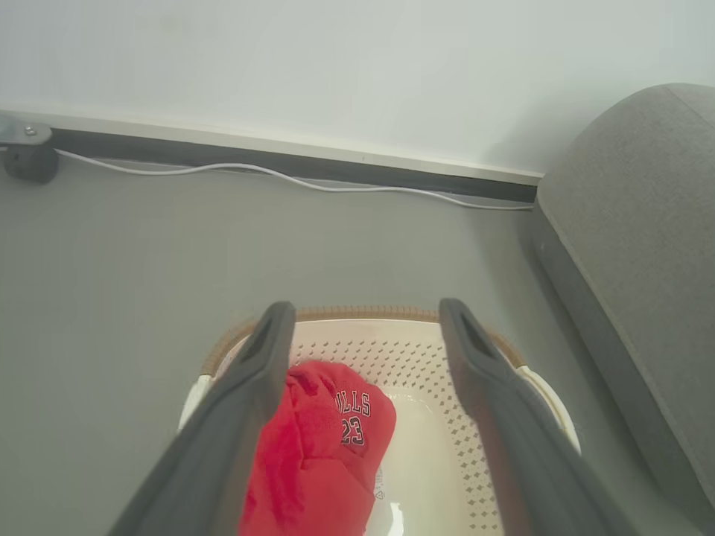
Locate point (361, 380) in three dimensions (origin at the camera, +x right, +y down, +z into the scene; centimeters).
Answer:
(0.6, 13.2, 42.4)

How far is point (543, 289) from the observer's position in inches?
25.63

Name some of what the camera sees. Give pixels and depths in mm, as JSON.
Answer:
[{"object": "seat", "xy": [701, 261], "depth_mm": 368}, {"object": "basket", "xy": [418, 357], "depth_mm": 414}, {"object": "clothing", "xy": [313, 455], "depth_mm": 322}]

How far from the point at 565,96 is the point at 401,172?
31.1 centimetres

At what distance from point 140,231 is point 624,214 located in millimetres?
668

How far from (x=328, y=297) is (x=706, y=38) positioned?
734 millimetres

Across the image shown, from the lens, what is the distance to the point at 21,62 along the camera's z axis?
18.83 inches

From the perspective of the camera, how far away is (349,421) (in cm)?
40.6

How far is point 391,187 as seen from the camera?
2.383 ft

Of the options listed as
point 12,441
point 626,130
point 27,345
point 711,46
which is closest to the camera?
point 12,441

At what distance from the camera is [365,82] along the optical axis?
56.0 centimetres

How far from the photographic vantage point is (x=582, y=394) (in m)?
0.53

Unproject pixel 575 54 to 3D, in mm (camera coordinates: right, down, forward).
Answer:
(342, -336, 555)

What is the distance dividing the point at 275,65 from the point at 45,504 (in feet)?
1.89

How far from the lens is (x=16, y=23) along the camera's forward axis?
0.44 meters

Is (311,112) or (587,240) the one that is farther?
(311,112)

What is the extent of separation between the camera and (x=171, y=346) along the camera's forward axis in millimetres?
443

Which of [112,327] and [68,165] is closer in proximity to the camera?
[112,327]
